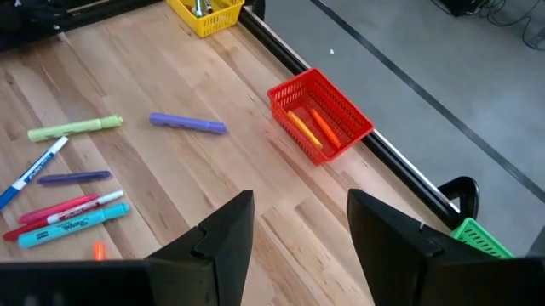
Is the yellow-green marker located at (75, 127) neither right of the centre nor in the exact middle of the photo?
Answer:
yes
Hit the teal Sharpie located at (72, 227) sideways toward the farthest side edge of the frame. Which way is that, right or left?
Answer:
right
